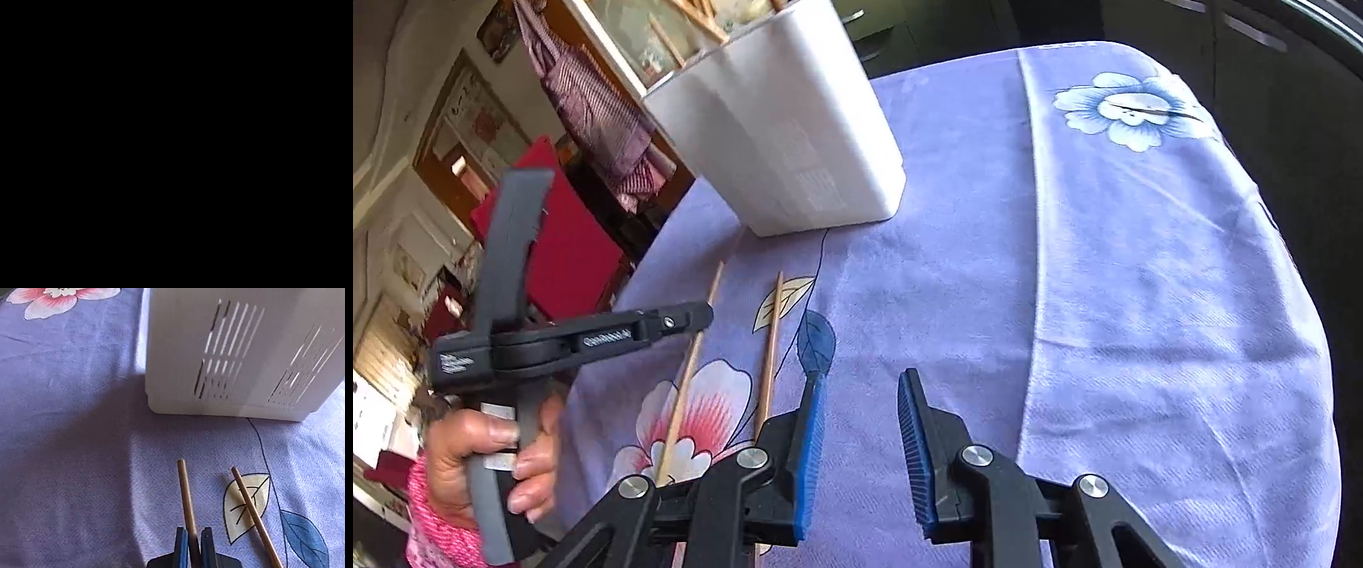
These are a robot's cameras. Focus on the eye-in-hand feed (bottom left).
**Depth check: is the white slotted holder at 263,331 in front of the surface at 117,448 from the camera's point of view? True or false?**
True.

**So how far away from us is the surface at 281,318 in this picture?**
About 12.0 centimeters.

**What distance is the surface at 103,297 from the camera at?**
About 28.9 centimeters.

